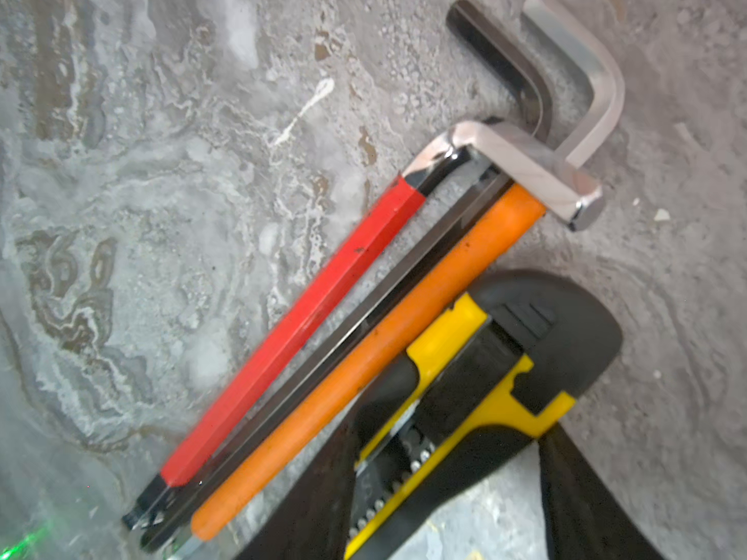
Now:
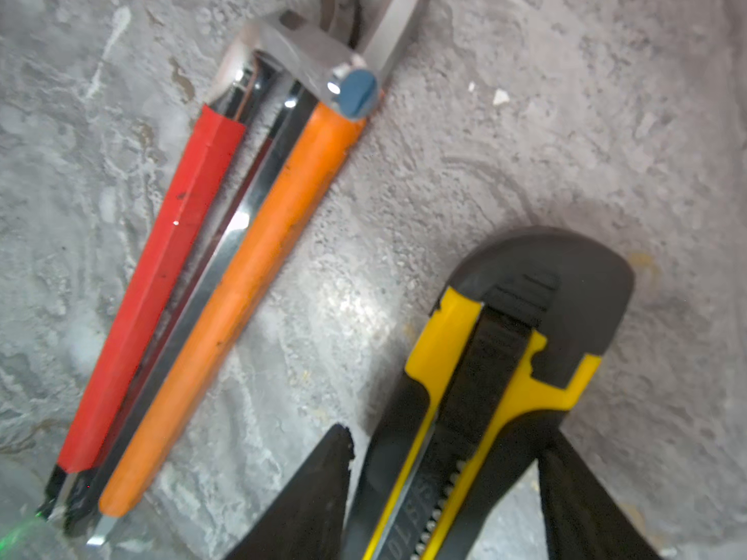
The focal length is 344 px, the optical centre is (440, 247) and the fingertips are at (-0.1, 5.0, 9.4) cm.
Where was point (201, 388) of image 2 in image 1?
[322, 427]
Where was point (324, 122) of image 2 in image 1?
[509, 211]
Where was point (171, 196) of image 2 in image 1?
[348, 248]
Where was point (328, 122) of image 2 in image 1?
[513, 212]
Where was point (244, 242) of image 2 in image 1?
[406, 300]
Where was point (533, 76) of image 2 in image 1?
[695, 203]
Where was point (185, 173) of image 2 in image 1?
[368, 230]
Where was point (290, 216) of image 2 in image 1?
[458, 285]
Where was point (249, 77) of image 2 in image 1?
[446, 161]
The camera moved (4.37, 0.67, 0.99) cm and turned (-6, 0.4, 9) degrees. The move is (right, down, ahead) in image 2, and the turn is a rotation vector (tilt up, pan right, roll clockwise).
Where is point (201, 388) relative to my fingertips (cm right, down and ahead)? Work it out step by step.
Same point in image 1: (322, 427)
Lens distortion: small
Without the rotation = (322, 427) rotated by (6, -0.4, -9) degrees = (351, 399)
Parallax in x = 351 - 201 = 150 px
Pixels from centre = 351 - 440 = -89 px
Depth = (focal length × move right - pixels from centre × move ahead) / parallax = (344 × 4.37 - (-89) × 0.99) / 150 = (1503.28 - (-88.11)) / 150 = 1591.39 / 150 = 10.6 cm
Right of the camera ≈ -7.3 cm
Down from the camera ≈ 4.1 cm
Offset = (right, down, depth) - fingertips = (-7.3, 4.1, 10.6) - (-0.1, 5.0, 9.4) = (-7.2, -0.9, 1.2) cm
Between the fingers? no
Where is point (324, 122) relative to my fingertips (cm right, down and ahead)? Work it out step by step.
Same point in image 1: (509, 211)
Lens distortion: small
Without the rotation = (509, 211) rotated by (6, -0.4, -9) degrees = (498, 164)
Parallax in x = 498 - 324 = 174 px
Pixels from centre = 498 - 440 = 58 px
Depth = (focal length × move right - pixels from centre × move ahead) / parallax = (344 × 4.37 - 58 × 0.99) / 174 = (1503.28 - 57.42) / 174 = 1445.86 / 174 = 8.3 cm
Right of the camera ≈ -2.8 cm
Down from the camera ≈ -2.8 cm
Offset = (right, down, depth) - fingertips = (-2.8, -2.8, 8.3) - (-0.1, 5.0, 9.4) = (-2.7, -7.8, -1.1) cm
Between the fingers? no
